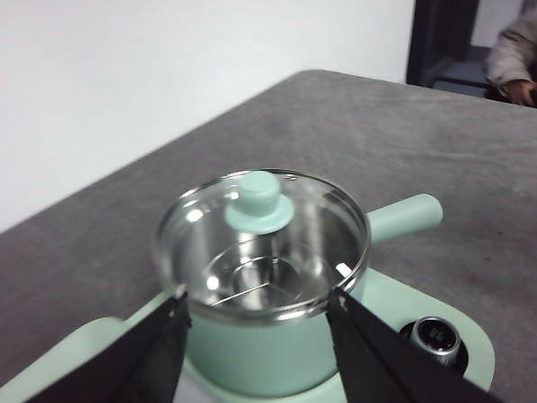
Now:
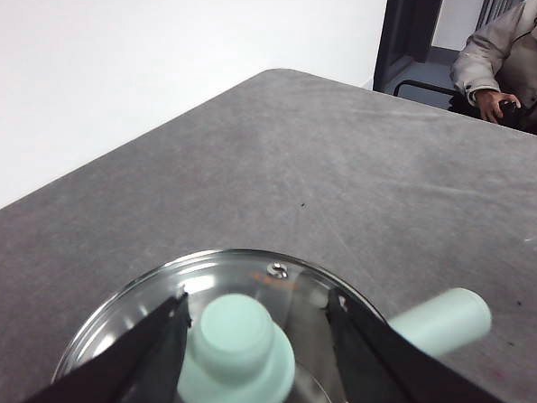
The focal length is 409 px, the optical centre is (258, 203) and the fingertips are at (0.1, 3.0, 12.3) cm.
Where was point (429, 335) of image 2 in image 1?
[390, 222]
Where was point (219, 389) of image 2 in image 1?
[249, 218]
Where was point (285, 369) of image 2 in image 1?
[287, 212]
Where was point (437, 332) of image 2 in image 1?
[397, 221]
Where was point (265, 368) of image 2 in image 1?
[275, 211]
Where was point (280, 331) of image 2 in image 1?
[286, 197]
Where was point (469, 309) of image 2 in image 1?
[426, 206]
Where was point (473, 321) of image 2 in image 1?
[428, 214]
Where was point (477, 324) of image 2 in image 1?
[432, 217]
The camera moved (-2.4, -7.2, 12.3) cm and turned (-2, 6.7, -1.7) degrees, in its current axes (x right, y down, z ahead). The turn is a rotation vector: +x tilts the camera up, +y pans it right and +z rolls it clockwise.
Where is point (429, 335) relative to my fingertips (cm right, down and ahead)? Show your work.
In image 1: (390, 222)
Lens distortion: small
Without the rotation = (390, 222) rotated by (2, -6.7, 1.7) degrees = (338, 210)
Shift in y = 210 - 335 = -125 px
Pixels from centre = 210 - 203 = 7 px
Depth = (focal length × move down - pixels from centre × move ahead) / shift = (409 × (-7.2) - 7 × 12.3) / (-125) = (-2944.8 - 86.1) / (-125) = -3030.9 / (-125) = 24.2 cm
Right of the camera ≈ 10.0 cm
Down from the camera ≈ 7.7 cm
Offset = (right, down, depth) - fingertips = (10.0, 7.7, 24.2) - (0.1, 3.0, 12.3) = (9.9, 4.7, 11.9) cm
Between the fingers? no
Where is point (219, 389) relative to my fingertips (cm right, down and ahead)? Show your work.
In image 1: (249, 218)
Lens distortion: small
Without the rotation = (249, 218) rotated by (2, -6.7, 1.7) degrees = (201, 203)
Shift in y = 203 - 389 = -186 px
Pixels from centre = 203 - 203 = 0 px
Depth = (focal length × move down - pixels from centre × move ahead) / shift = (409 × (-7.2) - 0 × 12.3) / (-186) = (-2944.8 - 0) / (-186) = -2944.8 / (-186) = 15.8 cm
Right of the camera = (x - centre x) × depth / focal length = (219 - 258) × 15.8 / 409 = -1.5 cm
Down from the camera = (y - centre y) × depth / focal length = (389 - 203) × 15.8 / 409 = 7.2 cm
Offset = (right, down, depth) - fingertips = (-1.5, 7.2, 15.8) - (0.1, 3.0, 12.3) = (-1.6, 4.2, 3.5) cm
Between the fingers? no
